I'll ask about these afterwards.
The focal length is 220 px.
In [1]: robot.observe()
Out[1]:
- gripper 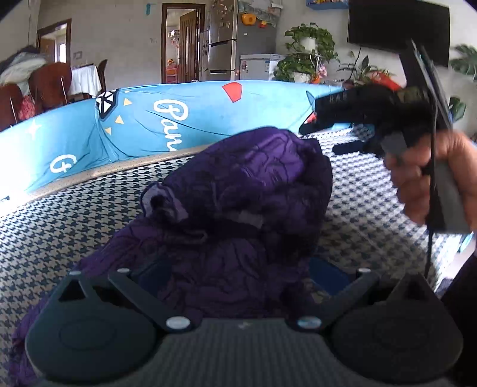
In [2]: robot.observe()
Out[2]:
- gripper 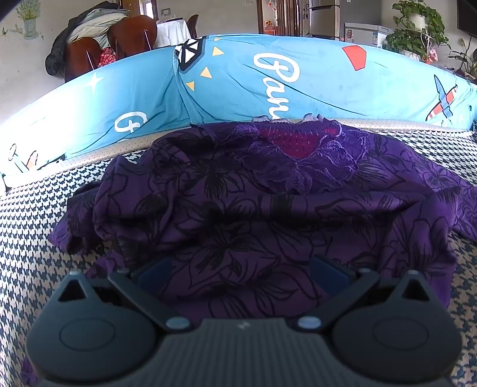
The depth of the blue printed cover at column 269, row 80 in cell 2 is 13.7 inches.
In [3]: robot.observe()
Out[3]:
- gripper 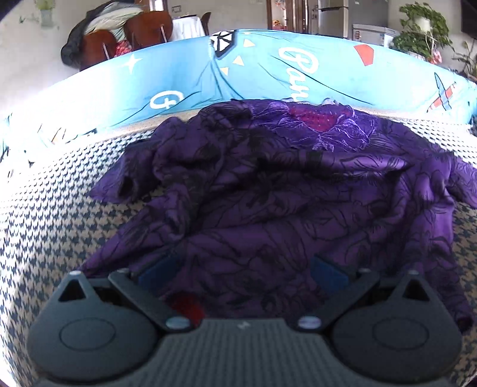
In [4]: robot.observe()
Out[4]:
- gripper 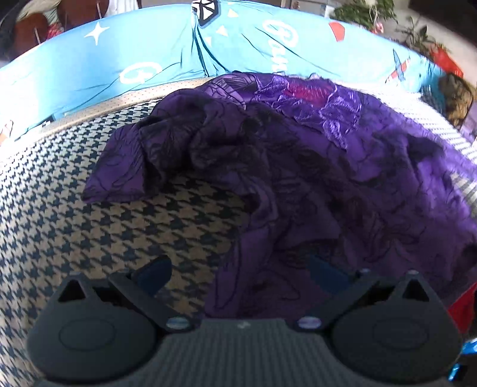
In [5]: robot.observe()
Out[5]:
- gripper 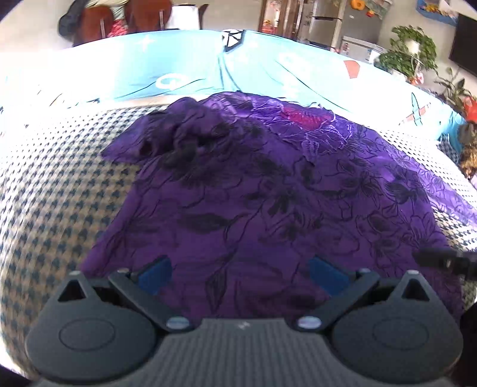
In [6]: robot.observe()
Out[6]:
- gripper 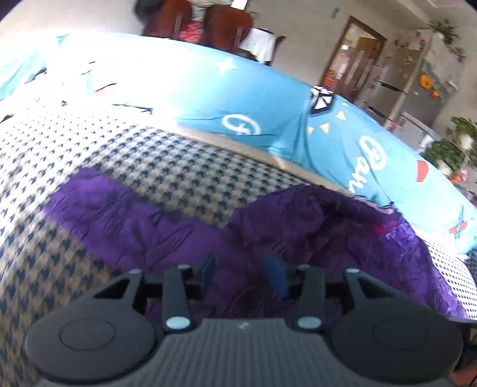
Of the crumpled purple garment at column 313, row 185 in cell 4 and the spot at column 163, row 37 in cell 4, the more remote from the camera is the spot at column 163, row 37 in cell 4.
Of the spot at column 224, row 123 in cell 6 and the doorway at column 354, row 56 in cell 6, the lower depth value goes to the spot at column 224, row 123 in cell 6.
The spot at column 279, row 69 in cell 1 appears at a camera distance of 63.8 inches.
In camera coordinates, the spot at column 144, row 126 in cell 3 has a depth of 16.0 inches.
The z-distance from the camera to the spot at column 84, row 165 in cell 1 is 16.0 inches.
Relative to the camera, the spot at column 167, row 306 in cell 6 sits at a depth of 2.7 inches.
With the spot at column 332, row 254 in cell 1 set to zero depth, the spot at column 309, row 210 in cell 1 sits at -1.5 inches.
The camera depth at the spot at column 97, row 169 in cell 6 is 10.2 inches.
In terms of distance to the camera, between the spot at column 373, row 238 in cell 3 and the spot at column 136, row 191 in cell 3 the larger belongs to the spot at column 136, row 191 in cell 3.
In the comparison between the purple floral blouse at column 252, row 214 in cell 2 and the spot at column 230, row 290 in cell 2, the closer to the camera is the spot at column 230, row 290 in cell 2.
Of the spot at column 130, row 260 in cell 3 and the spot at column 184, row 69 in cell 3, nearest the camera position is the spot at column 130, row 260 in cell 3.
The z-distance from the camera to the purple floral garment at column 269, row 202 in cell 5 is 10.1 inches.
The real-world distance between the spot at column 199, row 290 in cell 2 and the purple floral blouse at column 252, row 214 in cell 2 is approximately 3.4 inches.
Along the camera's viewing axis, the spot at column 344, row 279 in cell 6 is 3.5 inches out.
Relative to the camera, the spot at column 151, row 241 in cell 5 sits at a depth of 8.0 inches.
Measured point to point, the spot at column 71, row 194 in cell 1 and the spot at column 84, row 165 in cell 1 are 3.4 inches apart.
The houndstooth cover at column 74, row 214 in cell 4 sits 7.5 inches from the camera.
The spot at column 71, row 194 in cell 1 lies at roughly 14.0 inches from the camera.
